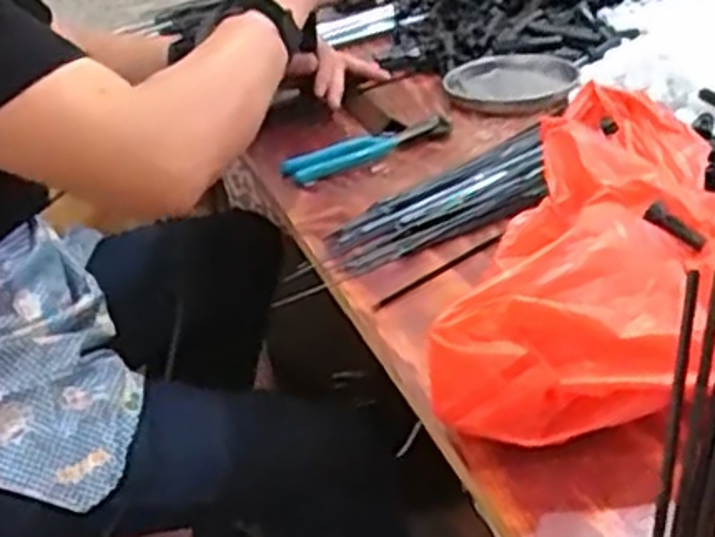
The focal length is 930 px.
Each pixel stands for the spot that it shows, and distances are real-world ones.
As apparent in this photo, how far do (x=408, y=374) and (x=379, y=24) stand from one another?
2.289 feet

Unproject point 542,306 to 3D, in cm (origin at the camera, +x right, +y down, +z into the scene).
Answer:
(9.2, 1.9, 46.0)

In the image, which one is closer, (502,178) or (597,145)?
(597,145)

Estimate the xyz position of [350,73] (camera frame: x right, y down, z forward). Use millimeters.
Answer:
(-8, -204, 978)

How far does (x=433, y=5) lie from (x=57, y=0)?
56.6cm

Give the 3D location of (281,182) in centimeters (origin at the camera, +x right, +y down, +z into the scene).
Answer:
(-6.6, -7.5, 81.3)

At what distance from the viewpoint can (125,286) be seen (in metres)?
1.08

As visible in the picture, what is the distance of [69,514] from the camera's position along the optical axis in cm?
80.0

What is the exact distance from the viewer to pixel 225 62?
0.68 m

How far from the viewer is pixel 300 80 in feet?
3.07

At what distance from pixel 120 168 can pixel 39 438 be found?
0.28m

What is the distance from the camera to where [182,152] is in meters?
0.67

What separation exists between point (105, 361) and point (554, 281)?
54.3 cm

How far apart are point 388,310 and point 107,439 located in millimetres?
336

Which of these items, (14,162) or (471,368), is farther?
(14,162)

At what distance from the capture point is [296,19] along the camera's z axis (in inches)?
29.77

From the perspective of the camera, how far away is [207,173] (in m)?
0.69

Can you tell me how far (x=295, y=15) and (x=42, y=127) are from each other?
0.23 metres

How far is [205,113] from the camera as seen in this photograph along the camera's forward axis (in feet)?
2.17

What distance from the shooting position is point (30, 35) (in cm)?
64.5

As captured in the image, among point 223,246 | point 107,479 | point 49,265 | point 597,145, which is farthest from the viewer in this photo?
point 223,246

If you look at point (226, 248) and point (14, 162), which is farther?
point (226, 248)

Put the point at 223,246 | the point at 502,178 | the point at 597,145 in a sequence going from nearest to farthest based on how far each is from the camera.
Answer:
the point at 597,145
the point at 502,178
the point at 223,246
